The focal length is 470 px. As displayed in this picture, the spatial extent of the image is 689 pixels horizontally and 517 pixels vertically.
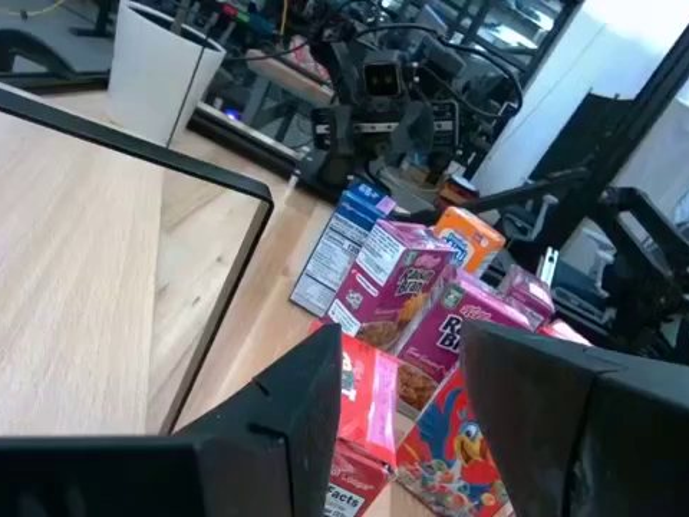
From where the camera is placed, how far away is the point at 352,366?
0.193 metres

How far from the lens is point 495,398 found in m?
0.081

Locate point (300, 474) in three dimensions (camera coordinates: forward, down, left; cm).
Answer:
(6.7, 3.1, 0.6)

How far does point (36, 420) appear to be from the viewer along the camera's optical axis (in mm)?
191

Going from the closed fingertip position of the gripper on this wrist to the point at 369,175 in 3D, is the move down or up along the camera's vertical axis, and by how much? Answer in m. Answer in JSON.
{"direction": "up", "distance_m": 0.126}

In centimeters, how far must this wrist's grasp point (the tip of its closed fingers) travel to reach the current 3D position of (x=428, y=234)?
30.1

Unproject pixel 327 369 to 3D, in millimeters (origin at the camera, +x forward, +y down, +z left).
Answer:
(85, 20, 3)

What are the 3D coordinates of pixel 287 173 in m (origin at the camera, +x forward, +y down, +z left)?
(0.699, -0.128, 0.084)

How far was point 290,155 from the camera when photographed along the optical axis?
0.690m

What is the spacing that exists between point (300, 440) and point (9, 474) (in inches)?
1.46

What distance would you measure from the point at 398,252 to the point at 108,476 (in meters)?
0.341

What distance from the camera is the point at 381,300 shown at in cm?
39.0

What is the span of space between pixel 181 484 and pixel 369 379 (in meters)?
0.158

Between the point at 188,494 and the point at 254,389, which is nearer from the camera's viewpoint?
the point at 188,494

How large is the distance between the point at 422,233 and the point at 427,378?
12.2cm

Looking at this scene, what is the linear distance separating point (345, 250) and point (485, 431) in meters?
0.373

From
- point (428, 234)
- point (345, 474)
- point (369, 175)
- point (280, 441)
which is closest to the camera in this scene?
point (280, 441)

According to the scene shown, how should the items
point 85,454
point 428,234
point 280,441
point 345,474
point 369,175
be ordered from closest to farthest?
point 85,454
point 280,441
point 345,474
point 428,234
point 369,175

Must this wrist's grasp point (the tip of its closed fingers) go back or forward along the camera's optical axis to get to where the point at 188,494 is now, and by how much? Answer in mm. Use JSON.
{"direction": "back", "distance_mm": 71}

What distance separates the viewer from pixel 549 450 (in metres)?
0.063

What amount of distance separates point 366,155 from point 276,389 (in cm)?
54.5

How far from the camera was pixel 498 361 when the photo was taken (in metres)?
0.081

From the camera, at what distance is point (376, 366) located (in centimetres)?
19.8

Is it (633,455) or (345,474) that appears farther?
(345,474)

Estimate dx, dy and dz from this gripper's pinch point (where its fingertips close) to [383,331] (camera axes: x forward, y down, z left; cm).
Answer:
(30.5, 4.5, -2.2)

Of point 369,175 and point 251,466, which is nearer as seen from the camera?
point 251,466

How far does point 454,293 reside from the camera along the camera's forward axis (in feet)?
1.147
